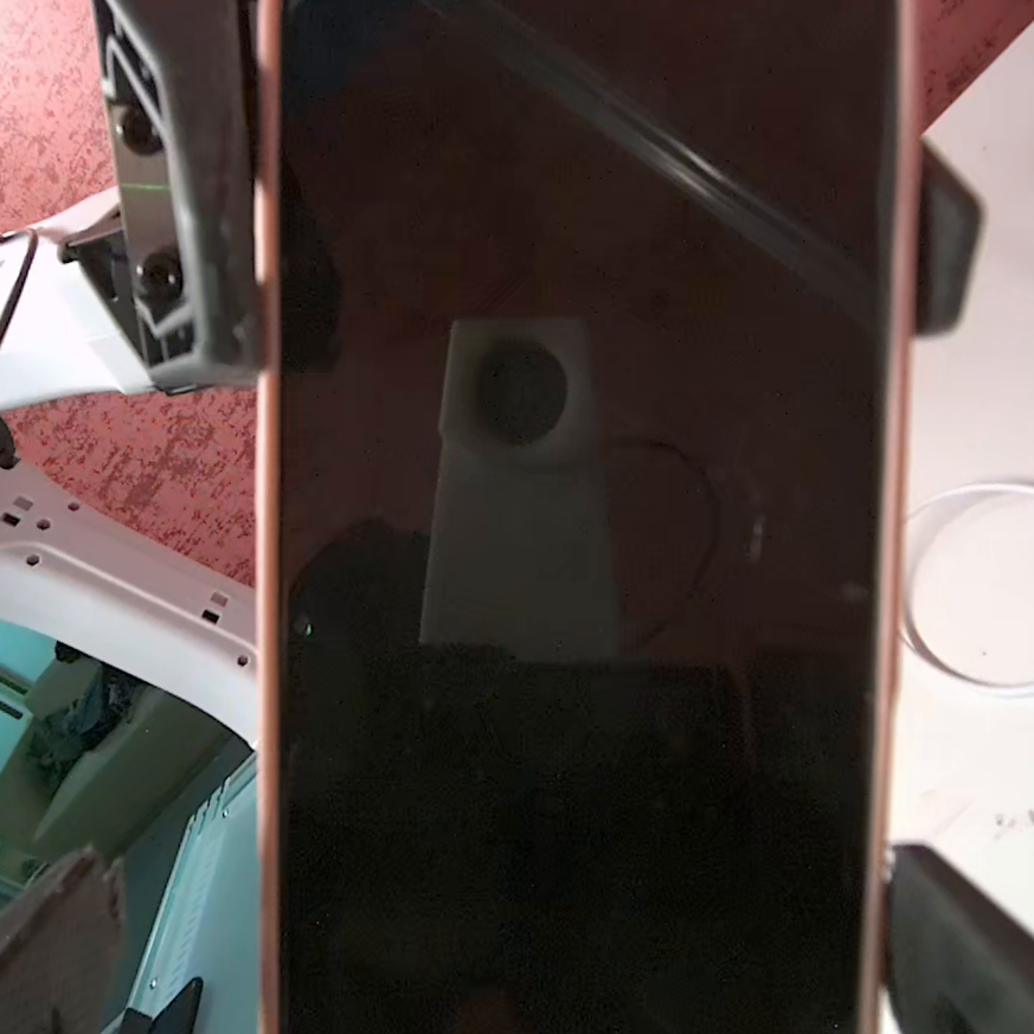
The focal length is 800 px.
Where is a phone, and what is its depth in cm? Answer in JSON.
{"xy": [691, 45], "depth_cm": 8.2}
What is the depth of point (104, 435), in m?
0.73
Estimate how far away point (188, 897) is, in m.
0.82
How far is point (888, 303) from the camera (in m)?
0.09
